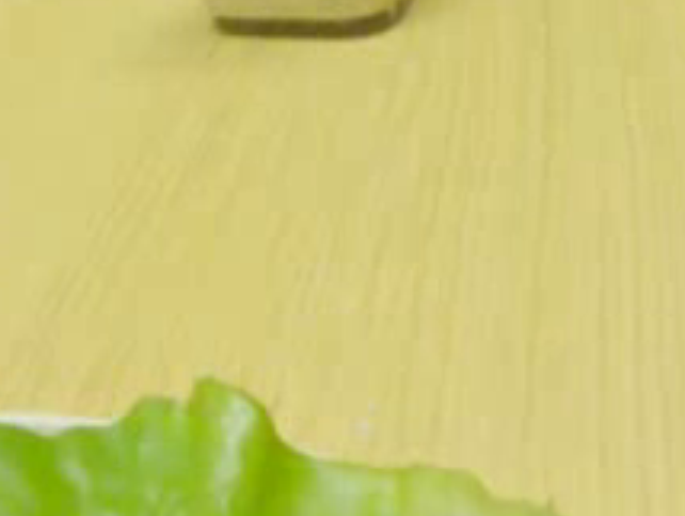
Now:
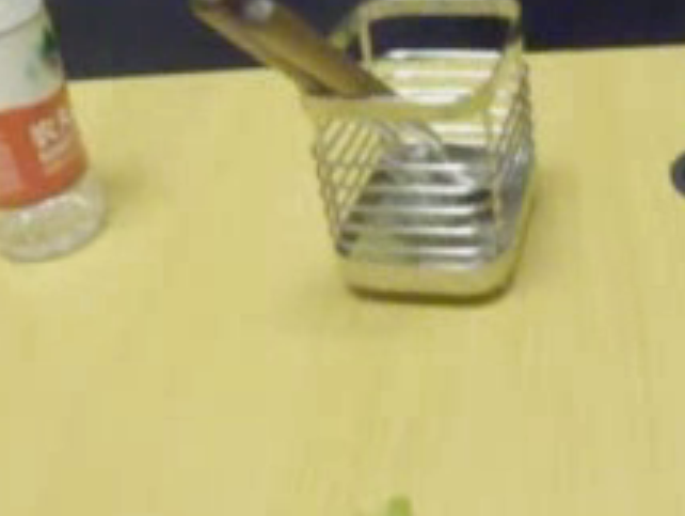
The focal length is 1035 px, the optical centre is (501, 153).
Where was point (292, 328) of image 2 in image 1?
[143, 68]
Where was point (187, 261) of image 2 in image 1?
[50, 16]
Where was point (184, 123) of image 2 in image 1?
out of view
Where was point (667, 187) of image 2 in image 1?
out of view
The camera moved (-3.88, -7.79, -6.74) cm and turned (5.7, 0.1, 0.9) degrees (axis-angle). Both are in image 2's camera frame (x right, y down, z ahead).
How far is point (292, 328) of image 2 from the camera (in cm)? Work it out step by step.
Match in image 1: (143, 68)
Lens distortion: too large to triangulate
Depth: about 40.5 cm
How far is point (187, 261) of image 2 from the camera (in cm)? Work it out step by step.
Match in image 1: (50, 16)
Lens distortion: too large to triangulate
Depth: about 45.3 cm
